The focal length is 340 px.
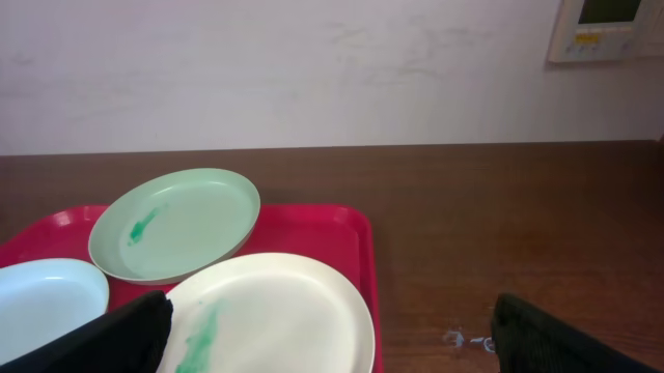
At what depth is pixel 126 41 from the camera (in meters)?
0.550

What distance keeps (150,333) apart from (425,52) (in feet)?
1.853

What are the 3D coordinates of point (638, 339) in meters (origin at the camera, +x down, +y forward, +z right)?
(0.121, 0.261, 0.242)

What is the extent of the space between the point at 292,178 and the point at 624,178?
0.486m

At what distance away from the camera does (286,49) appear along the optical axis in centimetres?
54.9

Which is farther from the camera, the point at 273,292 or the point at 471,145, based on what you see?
the point at 471,145

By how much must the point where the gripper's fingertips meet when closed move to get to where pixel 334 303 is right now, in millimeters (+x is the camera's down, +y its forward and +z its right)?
(67, 196, 5)

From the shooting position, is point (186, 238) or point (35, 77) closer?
point (186, 238)

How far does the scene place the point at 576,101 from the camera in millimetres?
578

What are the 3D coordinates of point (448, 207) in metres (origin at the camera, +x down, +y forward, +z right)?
(0.029, 0.435, 0.155)

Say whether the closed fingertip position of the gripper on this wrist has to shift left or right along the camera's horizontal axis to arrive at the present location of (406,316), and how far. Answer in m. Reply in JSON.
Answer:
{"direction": "right", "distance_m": 0.067}

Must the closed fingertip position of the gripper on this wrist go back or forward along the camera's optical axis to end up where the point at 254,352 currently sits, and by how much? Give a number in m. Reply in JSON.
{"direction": "forward", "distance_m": 0.166}

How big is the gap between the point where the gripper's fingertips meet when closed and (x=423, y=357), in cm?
20.1

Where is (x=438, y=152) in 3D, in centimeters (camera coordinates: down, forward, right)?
(-5.6, 58.3, 19.0)

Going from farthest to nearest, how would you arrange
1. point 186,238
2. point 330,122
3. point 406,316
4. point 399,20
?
point 330,122, point 399,20, point 186,238, point 406,316

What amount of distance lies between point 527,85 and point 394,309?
47.9 cm

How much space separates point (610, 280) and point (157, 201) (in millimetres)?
507

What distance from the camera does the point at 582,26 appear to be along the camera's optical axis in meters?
0.516

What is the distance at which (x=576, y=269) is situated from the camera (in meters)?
0.328

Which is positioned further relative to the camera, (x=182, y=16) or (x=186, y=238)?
(x=182, y=16)

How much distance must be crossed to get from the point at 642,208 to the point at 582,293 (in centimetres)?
20.9

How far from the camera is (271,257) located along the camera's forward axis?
0.329m

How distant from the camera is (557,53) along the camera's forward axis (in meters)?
0.537

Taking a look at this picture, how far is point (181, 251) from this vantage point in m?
0.370

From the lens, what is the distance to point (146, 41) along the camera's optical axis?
0.549 m

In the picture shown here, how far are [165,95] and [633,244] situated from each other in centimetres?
69.5

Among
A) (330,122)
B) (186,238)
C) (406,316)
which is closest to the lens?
(406,316)
